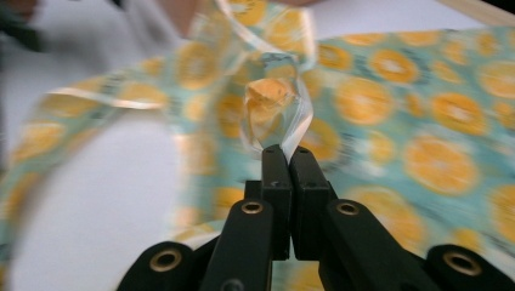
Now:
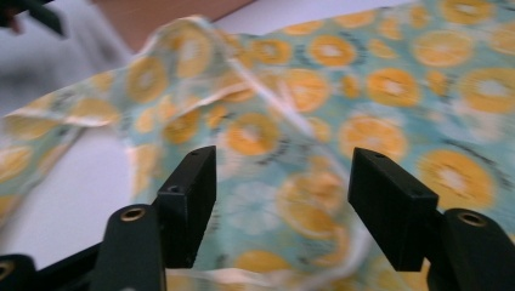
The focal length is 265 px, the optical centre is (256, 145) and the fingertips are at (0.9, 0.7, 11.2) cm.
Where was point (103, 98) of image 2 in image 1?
[153, 83]
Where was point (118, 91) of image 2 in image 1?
[167, 76]
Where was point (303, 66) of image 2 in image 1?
[365, 76]
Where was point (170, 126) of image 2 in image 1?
[223, 118]
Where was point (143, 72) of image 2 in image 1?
[194, 58]
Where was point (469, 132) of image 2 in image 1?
out of view
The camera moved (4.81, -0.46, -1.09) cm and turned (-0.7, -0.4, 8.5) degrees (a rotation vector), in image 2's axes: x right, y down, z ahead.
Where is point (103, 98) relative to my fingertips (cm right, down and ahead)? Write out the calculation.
Same point in image 1: (153, 83)
Lens distortion: small
Without the rotation = (153, 83) rotated by (0.7, 0.4, -8.5) degrees = (147, 96)
Shift in x = 147 - 103 = 44 px
Pixels from centre = 147 - 256 = -109 px
Depth = (focal length * move right - pixels from centre * move ahead) / shift = (265 * 4.81 - (-109) * (-1.09)) / 44 = (1274.65 - 118.81) / 44 = 1155.84 / 44 = 26.3 cm
Right of the camera = (x - centre x) * depth / focal length = (103 - 256) * 26.3 / 265 = -15.2 cm
Down from the camera = (y - centre y) * depth / focal length = (98 - 145) * 26.3 / 265 = -4.7 cm
From the fingertips = (right, down, depth) - fingertips = (-15.2, -4.7, 26.3) - (0.9, 0.7, 11.2) = (-16.1, -5.4, 15.1) cm
Between the fingers? no
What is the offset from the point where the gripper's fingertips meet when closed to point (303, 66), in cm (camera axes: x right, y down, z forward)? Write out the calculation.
Same point in image 1: (365, 76)
Lens distortion: small
Without the rotation = (365, 76) rotated by (0.7, 0.4, -8.5) degrees = (356, 57)
Shift in x = 356 - 303 = 53 px
Pixels from centre = 356 - 256 = 100 px
Depth = (focal length * move right - pixels from centre * move ahead) / shift = (265 * 4.81 - 100 * (-1.09)) / 53 = (1274.65 - (-109)) / 53 = 1383.65 / 53 = 26.1 cm
Right of the camera = (x - centre x) * depth / focal length = (303 - 256) * 26.1 / 265 = 4.6 cm
Down from the camera = (y - centre y) * depth / focal length = (66 - 145) * 26.1 / 265 = -7.8 cm
From the fingertips = (right, down, depth) - fingertips = (4.6, -7.8, 26.1) - (0.9, 0.7, 11.2) = (3.7, -8.5, 14.9) cm
Between the fingers? no
